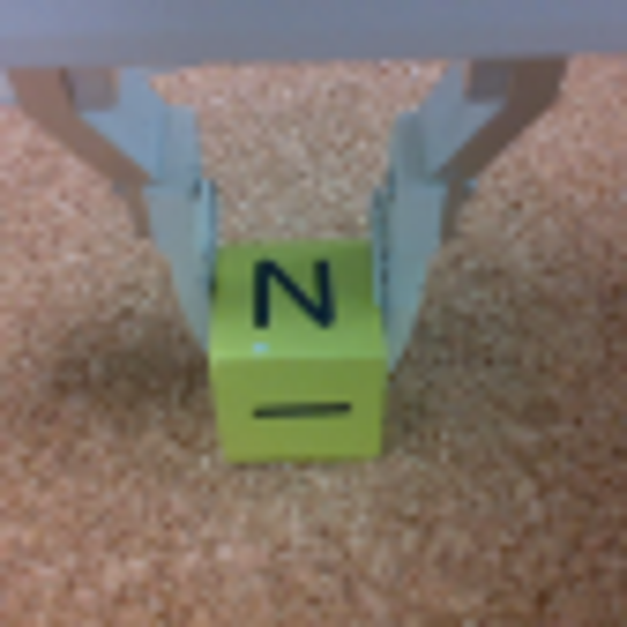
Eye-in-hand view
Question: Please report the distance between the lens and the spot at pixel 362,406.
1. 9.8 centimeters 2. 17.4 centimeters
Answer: 2

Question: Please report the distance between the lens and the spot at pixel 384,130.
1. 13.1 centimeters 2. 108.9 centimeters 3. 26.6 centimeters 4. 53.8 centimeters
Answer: 3

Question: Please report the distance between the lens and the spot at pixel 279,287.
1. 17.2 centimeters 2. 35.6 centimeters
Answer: 1

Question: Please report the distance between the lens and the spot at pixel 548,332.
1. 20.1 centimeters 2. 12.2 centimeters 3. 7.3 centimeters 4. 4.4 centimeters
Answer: 1

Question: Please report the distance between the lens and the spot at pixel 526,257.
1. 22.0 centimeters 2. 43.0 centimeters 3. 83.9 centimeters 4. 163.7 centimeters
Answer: 1

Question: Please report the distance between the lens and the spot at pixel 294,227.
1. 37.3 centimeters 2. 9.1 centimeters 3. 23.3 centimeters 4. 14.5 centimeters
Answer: 3

